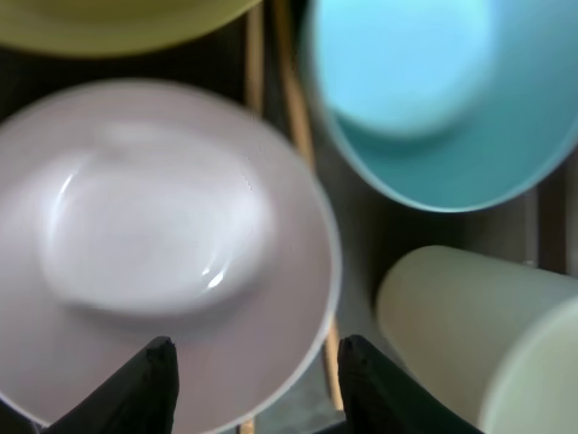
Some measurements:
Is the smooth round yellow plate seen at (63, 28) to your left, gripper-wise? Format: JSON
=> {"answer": true}
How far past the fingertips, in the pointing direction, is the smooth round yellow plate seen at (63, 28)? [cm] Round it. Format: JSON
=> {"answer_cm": 8}
